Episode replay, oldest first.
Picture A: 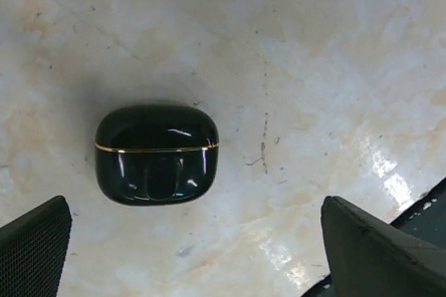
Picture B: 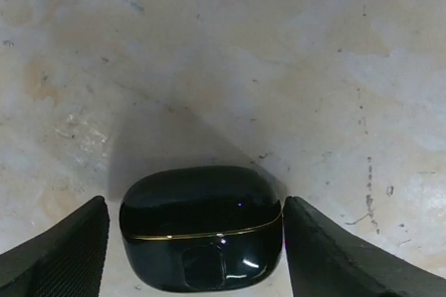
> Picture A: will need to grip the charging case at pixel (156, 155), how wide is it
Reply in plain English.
To grasp the charging case at pixel (156, 155), the gripper must open about 5.2 cm.
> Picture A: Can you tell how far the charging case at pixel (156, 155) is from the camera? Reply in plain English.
The camera depth at the charging case at pixel (156, 155) is 17.9 cm.
